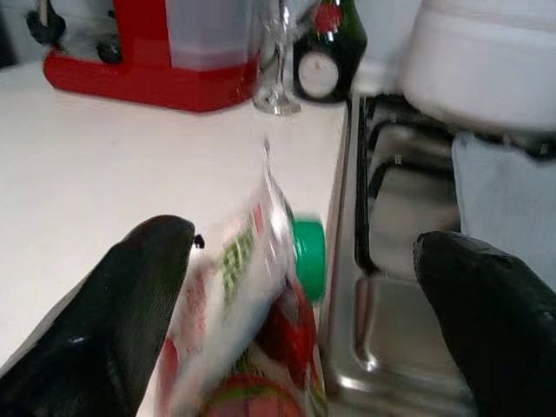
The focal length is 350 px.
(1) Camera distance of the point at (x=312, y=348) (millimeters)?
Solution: 103
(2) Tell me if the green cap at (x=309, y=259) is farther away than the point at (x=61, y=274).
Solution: No
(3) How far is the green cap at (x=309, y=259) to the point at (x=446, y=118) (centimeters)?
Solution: 31.3
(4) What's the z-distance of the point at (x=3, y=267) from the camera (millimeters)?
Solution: 202
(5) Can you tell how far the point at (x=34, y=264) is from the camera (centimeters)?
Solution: 20.6
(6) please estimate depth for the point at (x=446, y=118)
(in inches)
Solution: 13.8
